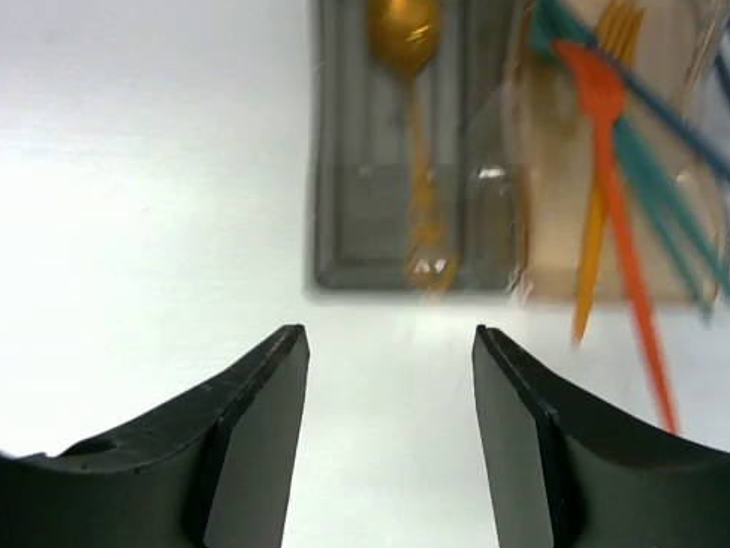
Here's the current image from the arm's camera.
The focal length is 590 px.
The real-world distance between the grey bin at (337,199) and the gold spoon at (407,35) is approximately 8.1 cm.
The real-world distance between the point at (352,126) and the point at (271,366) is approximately 18.6 cm.
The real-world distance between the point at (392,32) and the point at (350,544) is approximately 24.3 cm.
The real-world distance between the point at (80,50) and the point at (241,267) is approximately 12.4 cm.
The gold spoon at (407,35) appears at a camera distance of 25.9 cm.
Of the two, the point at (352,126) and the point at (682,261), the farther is the point at (352,126).
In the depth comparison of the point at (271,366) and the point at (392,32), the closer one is the point at (271,366).
